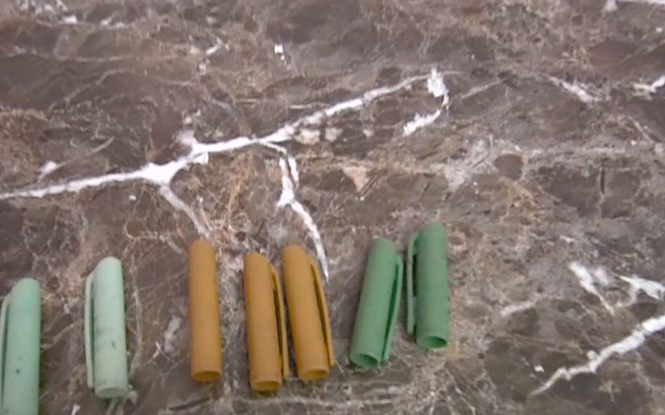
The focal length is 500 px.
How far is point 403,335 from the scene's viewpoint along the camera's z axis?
232 mm

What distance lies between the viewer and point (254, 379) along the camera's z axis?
7.70 inches

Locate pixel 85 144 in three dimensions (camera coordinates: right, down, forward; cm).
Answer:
(-13.3, -3.2, 25.8)

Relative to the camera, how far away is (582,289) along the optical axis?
26.3cm

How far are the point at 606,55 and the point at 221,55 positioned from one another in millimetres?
244

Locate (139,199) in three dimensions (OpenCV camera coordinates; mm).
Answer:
(-99, -4, 245)

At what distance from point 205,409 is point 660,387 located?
197mm

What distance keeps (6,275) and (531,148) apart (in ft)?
0.93

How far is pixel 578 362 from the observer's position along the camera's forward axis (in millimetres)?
241

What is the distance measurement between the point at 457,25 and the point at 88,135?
24.4 centimetres

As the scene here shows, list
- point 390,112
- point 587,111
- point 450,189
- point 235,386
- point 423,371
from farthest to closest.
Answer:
point 587,111
point 390,112
point 450,189
point 423,371
point 235,386

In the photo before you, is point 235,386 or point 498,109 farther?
point 498,109

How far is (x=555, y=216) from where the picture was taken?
28.6 centimetres

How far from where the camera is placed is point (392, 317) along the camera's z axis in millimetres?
228

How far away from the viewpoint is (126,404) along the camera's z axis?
18.7 centimetres

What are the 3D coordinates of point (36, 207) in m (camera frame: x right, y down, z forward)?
(-0.147, -0.001, 0.230)

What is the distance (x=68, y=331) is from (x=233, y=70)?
0.17 metres

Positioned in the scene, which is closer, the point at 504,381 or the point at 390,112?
the point at 504,381

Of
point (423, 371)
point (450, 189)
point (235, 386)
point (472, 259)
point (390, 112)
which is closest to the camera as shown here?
point (235, 386)

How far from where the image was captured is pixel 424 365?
225mm

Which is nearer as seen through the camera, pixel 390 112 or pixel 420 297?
pixel 420 297

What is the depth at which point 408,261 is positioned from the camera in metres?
0.25

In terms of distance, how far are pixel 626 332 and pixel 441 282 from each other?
0.09 meters
